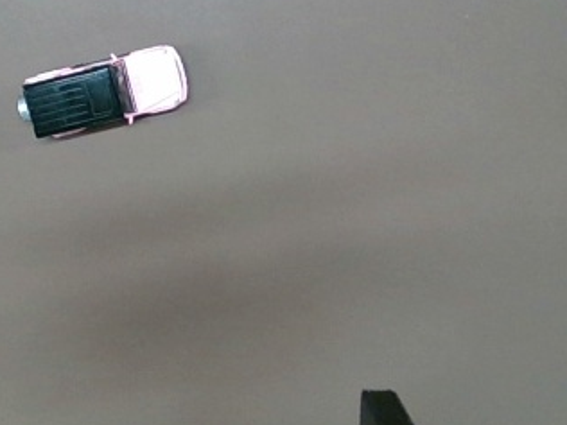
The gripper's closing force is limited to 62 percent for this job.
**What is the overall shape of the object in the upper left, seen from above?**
It is roughly rectangular with rounded front corners.

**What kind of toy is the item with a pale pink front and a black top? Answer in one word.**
Car

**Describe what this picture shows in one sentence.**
A small pink and black toy car sits on a plain greyish-brown surface, with a dark gripper tip visible at the bottom edge.

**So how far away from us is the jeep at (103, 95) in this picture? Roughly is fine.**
Roughly 20 in.

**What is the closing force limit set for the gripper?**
62 percent

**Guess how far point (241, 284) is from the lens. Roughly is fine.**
Roughly 24 in.

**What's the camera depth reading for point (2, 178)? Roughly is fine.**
Roughly 22 in.

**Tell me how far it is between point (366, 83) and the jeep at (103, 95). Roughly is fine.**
Roughly 9 in.

